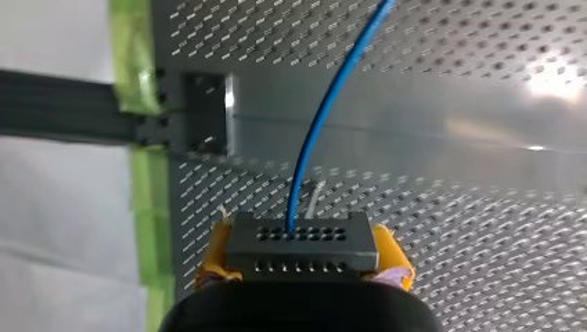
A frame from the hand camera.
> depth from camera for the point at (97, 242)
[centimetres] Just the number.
59.3
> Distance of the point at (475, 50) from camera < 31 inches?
yes
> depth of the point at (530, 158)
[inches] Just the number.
17.9
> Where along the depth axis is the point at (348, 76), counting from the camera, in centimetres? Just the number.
46.1
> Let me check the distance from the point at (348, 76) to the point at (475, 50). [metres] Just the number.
0.132
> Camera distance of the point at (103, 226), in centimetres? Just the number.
58.2
